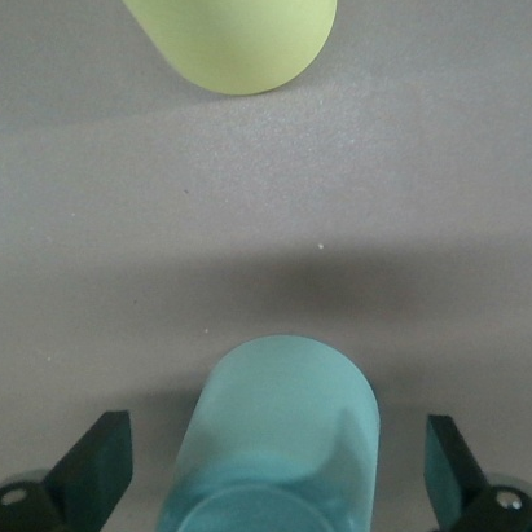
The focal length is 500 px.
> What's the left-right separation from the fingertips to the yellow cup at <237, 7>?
Left: 1.0 centimetres
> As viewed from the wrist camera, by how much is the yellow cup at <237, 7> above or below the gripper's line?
Up: 12.6 centimetres
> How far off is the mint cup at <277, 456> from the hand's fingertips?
3.3 centimetres
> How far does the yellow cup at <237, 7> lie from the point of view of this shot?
13.2 centimetres
